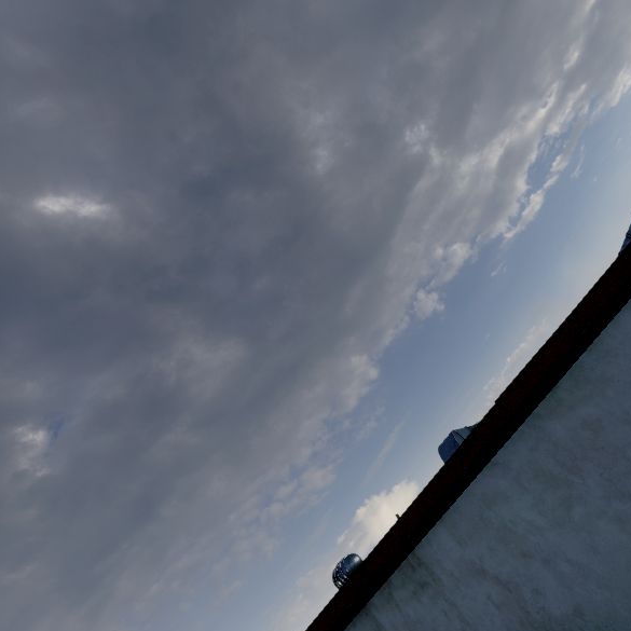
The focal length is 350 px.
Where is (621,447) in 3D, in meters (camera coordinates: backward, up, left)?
(-2.66, -1.04, -2.43)

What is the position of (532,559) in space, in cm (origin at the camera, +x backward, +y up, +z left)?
(-285, -203, -182)

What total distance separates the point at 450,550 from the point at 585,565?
3.41ft

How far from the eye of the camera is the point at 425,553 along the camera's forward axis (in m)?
3.32

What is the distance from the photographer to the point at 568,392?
9.59 feet

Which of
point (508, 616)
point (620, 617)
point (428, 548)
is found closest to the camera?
point (620, 617)

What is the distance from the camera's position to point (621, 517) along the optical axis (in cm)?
259

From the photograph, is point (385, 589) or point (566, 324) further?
point (385, 589)

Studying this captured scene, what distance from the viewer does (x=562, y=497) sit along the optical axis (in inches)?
111

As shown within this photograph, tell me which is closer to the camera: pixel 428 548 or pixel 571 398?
pixel 571 398

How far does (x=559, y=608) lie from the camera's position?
2.69 metres

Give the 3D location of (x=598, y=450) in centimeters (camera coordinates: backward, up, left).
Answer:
(-274, -109, -230)

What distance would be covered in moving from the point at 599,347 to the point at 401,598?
9.74ft

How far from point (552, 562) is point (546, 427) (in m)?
1.05

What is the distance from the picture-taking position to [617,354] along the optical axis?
2786 millimetres

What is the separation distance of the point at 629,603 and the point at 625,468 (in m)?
0.93

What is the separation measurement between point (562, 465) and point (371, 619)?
7.95 ft

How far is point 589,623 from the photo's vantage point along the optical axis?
2.58m

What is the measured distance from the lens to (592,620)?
257 cm

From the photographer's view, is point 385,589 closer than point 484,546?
No

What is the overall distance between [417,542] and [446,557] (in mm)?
266

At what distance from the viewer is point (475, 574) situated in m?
3.06

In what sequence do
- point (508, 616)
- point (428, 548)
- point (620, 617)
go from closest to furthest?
point (620, 617) → point (508, 616) → point (428, 548)
